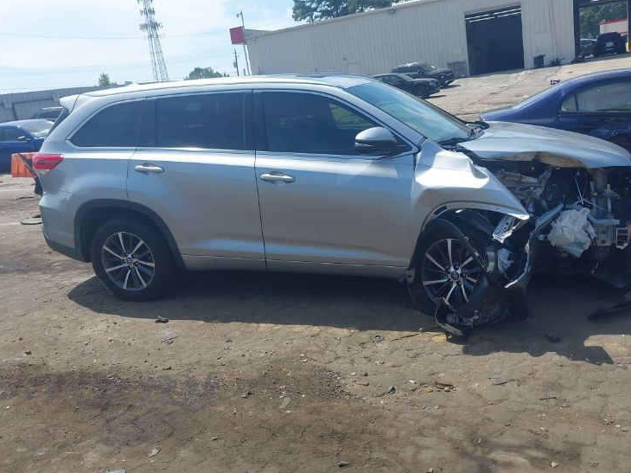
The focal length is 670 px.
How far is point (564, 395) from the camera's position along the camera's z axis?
3974 millimetres

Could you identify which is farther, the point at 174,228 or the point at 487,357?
the point at 174,228

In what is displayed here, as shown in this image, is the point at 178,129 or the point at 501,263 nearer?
the point at 501,263

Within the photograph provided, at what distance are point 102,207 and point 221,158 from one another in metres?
1.29

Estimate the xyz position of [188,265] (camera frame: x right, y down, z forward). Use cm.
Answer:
(-114, 25, 598)

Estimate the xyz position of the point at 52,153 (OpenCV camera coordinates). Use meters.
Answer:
(-2.48, -0.78, 6.33)

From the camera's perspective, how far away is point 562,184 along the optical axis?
5.23m

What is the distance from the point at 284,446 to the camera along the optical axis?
3.74m

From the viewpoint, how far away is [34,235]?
9806 millimetres

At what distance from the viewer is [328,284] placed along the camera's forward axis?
6219mm

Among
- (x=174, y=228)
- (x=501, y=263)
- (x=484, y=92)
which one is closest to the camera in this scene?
(x=501, y=263)

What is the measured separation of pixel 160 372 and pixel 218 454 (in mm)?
1287

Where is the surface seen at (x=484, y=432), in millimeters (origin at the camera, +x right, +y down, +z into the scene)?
(926, 1075, 3680)

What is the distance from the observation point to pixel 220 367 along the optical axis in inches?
190

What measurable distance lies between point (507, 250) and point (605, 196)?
0.93 meters

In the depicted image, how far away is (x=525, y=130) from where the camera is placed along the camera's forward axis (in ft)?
19.1

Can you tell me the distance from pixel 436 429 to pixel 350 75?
145 inches

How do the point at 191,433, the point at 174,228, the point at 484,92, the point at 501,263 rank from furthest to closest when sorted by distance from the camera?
the point at 484,92 > the point at 174,228 > the point at 501,263 > the point at 191,433

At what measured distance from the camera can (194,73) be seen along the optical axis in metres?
67.3

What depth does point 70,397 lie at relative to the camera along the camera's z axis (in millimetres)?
4615

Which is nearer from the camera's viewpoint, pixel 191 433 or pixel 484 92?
pixel 191 433

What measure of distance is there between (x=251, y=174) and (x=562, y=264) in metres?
2.59

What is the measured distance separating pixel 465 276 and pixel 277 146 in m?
1.85
